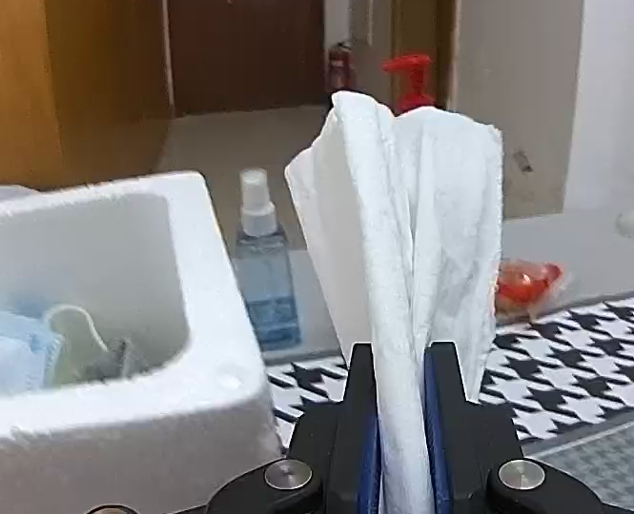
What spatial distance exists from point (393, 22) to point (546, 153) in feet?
4.87

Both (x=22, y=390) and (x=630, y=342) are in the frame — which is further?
(x=630, y=342)

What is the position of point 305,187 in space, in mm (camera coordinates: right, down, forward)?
(-3, -19, 157)

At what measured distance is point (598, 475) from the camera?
0.29 metres

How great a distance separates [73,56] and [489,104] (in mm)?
1299

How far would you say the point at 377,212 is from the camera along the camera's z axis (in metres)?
0.13

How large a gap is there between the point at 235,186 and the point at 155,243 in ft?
8.00

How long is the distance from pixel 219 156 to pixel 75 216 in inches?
112.74

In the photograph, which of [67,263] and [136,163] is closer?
[67,263]

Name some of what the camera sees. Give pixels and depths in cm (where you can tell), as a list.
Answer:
- white paper tissue [412,212]
- blue face mask [19,356]: 25.5 cm

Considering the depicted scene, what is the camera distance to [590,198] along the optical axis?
1.47m

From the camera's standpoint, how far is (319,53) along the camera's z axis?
3725mm

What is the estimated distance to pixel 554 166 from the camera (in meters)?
1.48

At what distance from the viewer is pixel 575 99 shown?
1.33 meters

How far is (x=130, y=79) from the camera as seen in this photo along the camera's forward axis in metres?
2.25

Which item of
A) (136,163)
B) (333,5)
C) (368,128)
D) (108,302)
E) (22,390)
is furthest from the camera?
(333,5)

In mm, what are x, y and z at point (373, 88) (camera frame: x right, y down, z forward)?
(309, -954, 3233)

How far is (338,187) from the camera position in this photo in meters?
0.14
